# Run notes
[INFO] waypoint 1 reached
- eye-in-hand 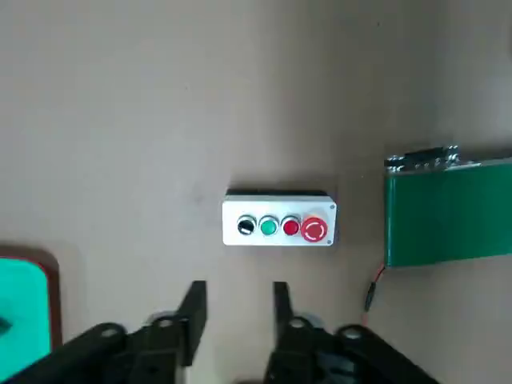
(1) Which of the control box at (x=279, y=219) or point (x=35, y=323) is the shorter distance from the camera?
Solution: the control box at (x=279, y=219)
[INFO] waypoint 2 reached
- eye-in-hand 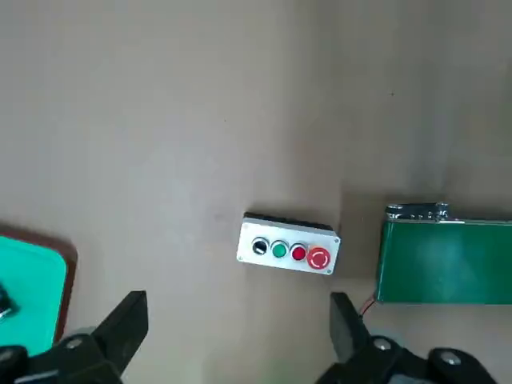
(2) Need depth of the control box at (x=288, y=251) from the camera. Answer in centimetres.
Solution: about 52.5cm
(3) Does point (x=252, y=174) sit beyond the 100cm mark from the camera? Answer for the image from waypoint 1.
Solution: nope
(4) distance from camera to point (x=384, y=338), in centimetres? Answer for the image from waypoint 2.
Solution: about 9.8cm
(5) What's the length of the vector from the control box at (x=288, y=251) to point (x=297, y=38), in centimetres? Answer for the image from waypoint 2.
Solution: about 35.9cm
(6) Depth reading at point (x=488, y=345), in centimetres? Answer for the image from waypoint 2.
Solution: about 65.4cm
